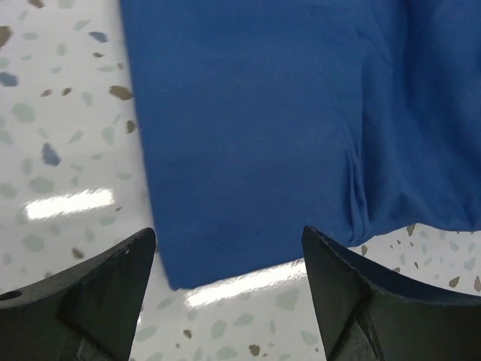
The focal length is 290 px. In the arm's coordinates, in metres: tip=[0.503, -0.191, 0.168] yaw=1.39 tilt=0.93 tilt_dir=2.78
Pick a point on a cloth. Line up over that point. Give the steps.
Cloth: pixel (325, 114)
Going straight down, the gripper lands at: (204, 220)
Error right in the image ≈ 0.108 m
Error up in the image ≈ 0.097 m
Image right, in the arm's axes = (cos(yaw), sin(yaw)) = (cos(1.39), sin(1.39)) = (0.180, 0.984)
Image up, in the arm's axes = (-sin(yaw), cos(yaw)) = (-0.984, 0.180)
Move = error right × image right + error up × image up = 0.108 × (0.180, 0.984) + 0.097 × (-0.984, 0.180) = (-0.076, 0.124) m
Goal = tip + move = (0.503, -0.191) + (-0.076, 0.124) = (0.427, -0.067) m
Length of the move = √((-0.076)² + 0.124²) = 0.145 m
Already lined up (within 0.02 m)? 0.145 ≥ 0.02, so no
